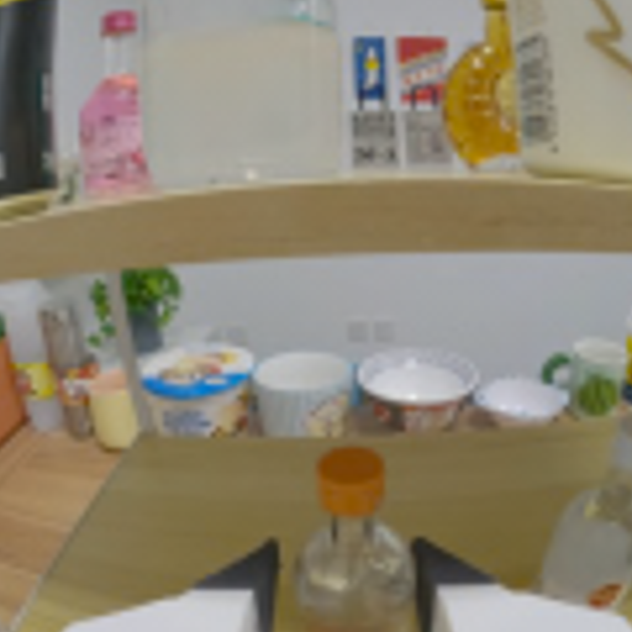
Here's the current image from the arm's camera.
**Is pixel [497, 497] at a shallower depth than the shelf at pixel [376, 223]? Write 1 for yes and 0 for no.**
0

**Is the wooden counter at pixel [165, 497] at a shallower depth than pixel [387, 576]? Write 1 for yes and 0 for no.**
0

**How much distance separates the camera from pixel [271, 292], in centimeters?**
197.7

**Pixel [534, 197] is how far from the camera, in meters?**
0.061

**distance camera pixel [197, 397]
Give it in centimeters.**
49.8

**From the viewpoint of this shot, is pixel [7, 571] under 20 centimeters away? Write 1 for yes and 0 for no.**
0

